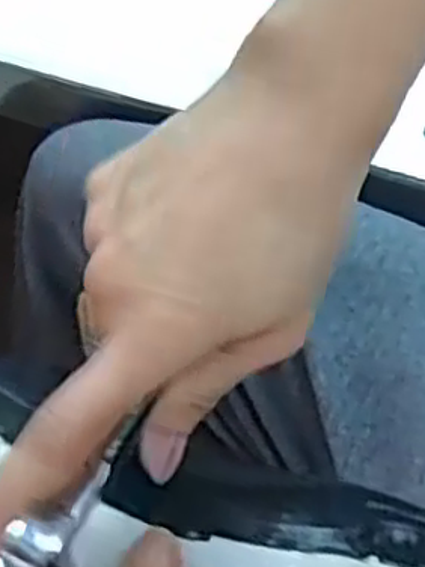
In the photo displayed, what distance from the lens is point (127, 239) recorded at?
0.26 meters

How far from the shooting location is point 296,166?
0.26m

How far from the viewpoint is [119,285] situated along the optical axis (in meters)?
0.26

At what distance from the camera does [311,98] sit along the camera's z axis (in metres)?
0.25

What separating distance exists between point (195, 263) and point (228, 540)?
92mm

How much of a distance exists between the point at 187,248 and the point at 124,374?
0.04m

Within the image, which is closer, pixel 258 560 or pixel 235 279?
pixel 235 279

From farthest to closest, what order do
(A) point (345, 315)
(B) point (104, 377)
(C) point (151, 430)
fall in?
1. (A) point (345, 315)
2. (C) point (151, 430)
3. (B) point (104, 377)

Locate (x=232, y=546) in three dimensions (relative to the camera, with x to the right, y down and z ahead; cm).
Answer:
(0.5, 7.9, 29.3)

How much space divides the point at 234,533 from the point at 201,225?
0.331 ft

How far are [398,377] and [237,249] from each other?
0.23m

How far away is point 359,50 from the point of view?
0.26 meters

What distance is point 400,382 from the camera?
1.515ft

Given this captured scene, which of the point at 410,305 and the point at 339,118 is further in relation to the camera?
the point at 410,305

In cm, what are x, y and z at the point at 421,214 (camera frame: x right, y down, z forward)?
(11.5, -3.9, 51.9)

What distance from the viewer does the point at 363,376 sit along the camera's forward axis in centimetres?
47.0

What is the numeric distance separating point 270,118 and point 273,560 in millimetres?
135

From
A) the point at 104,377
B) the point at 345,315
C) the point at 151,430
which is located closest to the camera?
the point at 104,377

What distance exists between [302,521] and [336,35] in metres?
0.15

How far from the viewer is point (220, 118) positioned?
0.26 metres

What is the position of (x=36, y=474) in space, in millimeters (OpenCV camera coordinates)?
(-47, 51, 250)

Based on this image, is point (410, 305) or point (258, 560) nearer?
point (258, 560)

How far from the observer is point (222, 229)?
256mm
